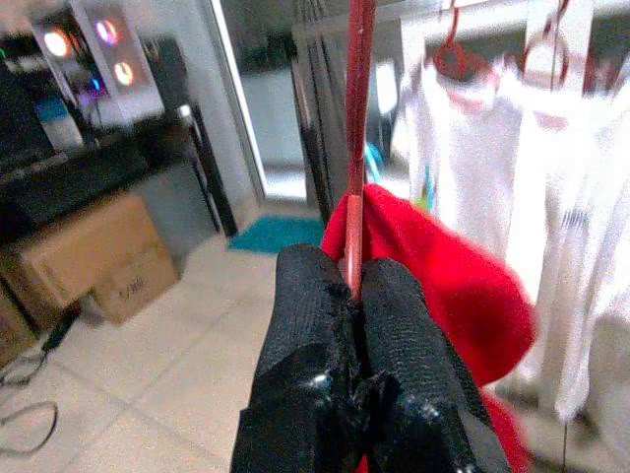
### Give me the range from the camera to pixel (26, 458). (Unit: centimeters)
Approximately 110.2 centimeters.

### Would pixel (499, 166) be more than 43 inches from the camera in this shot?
No

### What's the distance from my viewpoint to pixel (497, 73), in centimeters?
About 57.3 centimeters.

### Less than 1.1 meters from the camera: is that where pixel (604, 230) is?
Yes

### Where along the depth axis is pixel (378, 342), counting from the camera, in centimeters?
6.6 centimeters or so.

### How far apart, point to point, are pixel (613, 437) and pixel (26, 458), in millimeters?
Around 1465 millimeters, point to point.

